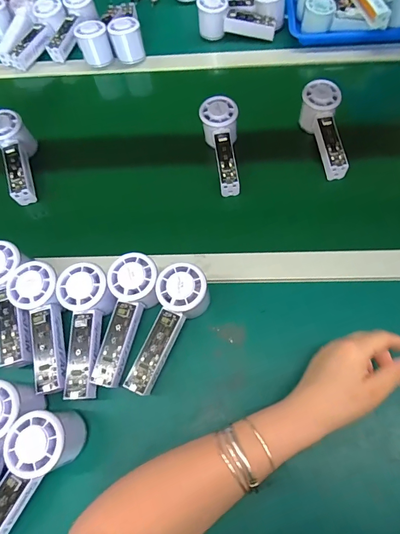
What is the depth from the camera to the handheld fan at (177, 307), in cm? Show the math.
Edges: (191, 264), (148, 395)
True size across the view ~ 16.2 cm
Size in the image = sqrt((191 - 148)**2 + (395 - 264)**2) = 138 px
Focal length ~ 350 px
Depth = focal length * true size / size in the image = 350 * 16.2 / 138 = 41.1 cm
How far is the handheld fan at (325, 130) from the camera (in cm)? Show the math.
Edges: (318, 79), (328, 181)
True size across the view ~ 15.8 cm
Size in the image = sqrt((328 - 318)**2 + (181 - 79)**2) = 102 px
Depth = focal length * true size / size in the image = 350 * 15.8 / 102 = 54.2 cm
